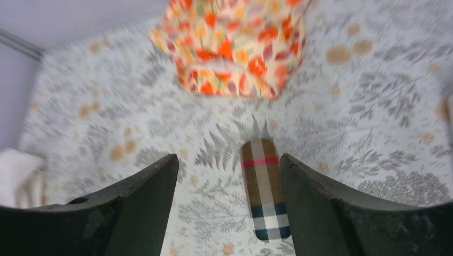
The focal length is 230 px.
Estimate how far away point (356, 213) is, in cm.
6.1
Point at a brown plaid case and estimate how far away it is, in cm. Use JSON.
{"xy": [258, 152], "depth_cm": 36.7}
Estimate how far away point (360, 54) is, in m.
0.39
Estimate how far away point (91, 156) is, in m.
0.55
